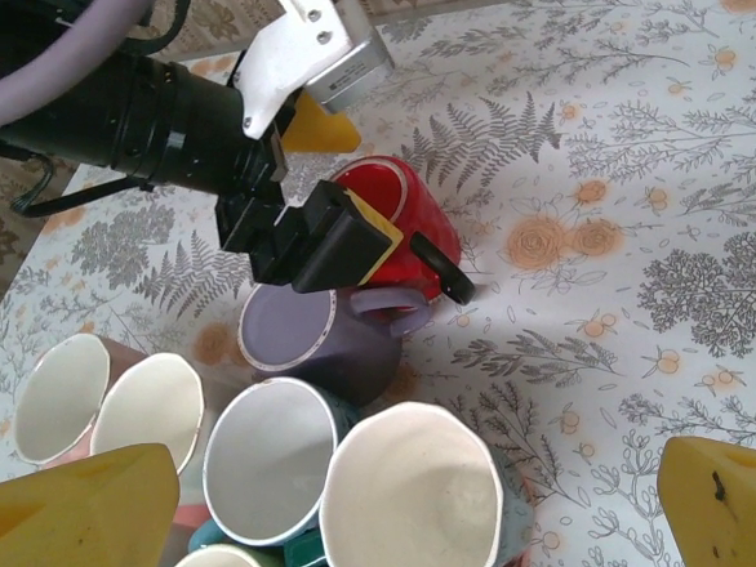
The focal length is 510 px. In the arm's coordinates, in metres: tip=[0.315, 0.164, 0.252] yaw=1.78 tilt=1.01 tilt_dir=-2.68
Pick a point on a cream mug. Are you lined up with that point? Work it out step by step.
Cream mug: at (408, 499)
Going straight down, the gripper lands at: (572, 527)
Gap right in the image ≈ -0.078 m
Gap up in the image ≈ 0.014 m
Image right, in the arm's axes = (cos(yaw), sin(yaw)) = (cos(1.78), sin(1.78)) = (-0.208, 0.978)
Image up, in the arm's axes = (-sin(yaw), cos(yaw)) = (-0.978, -0.208)
Move = gap right * image right + gap up * image up = -0.078 * (-0.208, 0.978) + 0.014 * (-0.978, -0.208) = (0.003, -0.079) m
Target = tip + move = (0.315, 0.164) + (0.003, -0.079) = (0.318, 0.085) m
Distance to move = sqrt(0.003^2 + (-0.079)^2) = 0.079 m
Lined up (within 0.02 m)? 0.079 >= 0.02, so no
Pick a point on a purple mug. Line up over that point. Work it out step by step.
Purple mug: at (298, 338)
Going straight down, the gripper lands at: (572, 527)
Gap right in the image ≈ -0.133 m
Gap up in the image ≈ 0.105 m
Image right, in the arm's axes = (cos(yaw), sin(yaw)) = (cos(1.78), sin(1.78)) = (-0.208, 0.978)
Image up, in the arm's axes = (-sin(yaw), cos(yaw)) = (-0.978, -0.208)
Move = gap right * image right + gap up * image up = -0.133 * (-0.208, 0.978) + 0.105 * (-0.978, -0.208) = (-0.075, -0.152) m
Target = tip + move = (0.315, 0.164) + (-0.075, -0.152) = (0.240, 0.012) m
Distance to move = sqrt((-0.075)^2 + (-0.152)^2) = 0.169 m
Lined up before the move (within 0.02 m)? 0.169 >= 0.02, so no
